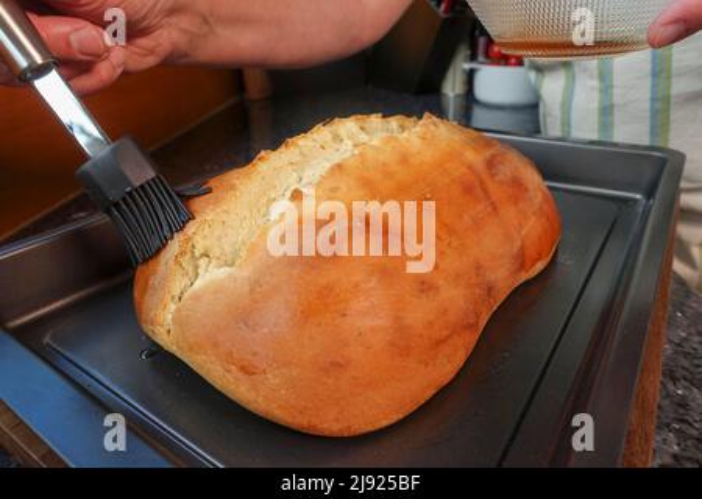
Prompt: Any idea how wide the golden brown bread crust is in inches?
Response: 6.7 inches.

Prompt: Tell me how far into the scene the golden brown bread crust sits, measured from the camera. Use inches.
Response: 20.0 inches.

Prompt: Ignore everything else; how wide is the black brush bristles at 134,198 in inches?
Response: 1.6 inches.

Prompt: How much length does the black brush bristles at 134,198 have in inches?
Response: 2.7 inches.

